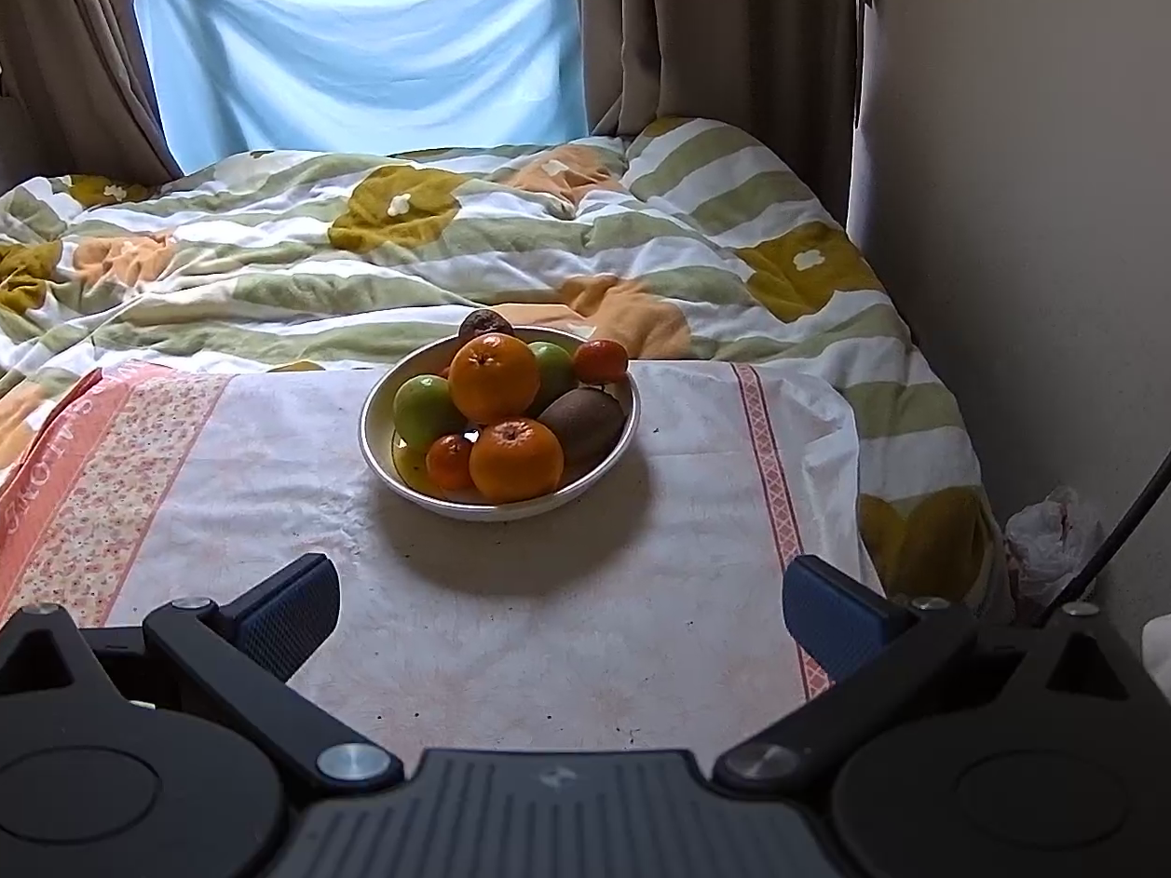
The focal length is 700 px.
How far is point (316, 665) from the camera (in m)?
0.367
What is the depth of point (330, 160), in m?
1.283
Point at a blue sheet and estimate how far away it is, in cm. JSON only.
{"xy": [428, 27], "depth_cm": 147.8}
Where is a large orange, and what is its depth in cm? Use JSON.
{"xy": [496, 372], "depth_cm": 44.7}
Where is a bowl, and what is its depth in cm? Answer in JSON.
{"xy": [376, 426], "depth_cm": 49.4}
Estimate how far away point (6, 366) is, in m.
0.933
